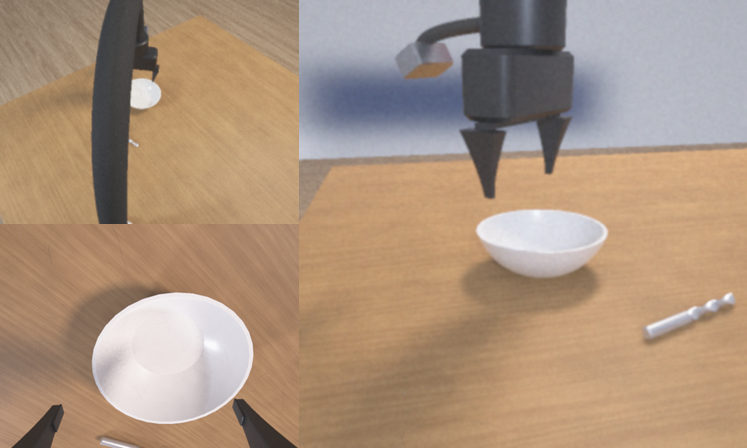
Distance of the bowl at pixel (172, 358) from the lens?
Answer: 22.5cm
Pixel (79, 328) vs pixel (138, 258): is the first one farther from the camera? (yes/no)
Answer: Yes
Can you tell how far pixel (144, 226) is from the camera?
Answer: 17.0cm
How far is pixel (211, 376) from where the picture was taken?
Answer: 21.9cm
How far back from the lens is pixel (224, 257)?
Answer: 18.3cm
pixel (258, 372) or pixel (259, 250) nearer to camera
Answer: Pixel (259, 250)
How long would a straight line from the bowl at pixel (172, 358) to pixel (138, 258) be?
Answer: 10.0cm
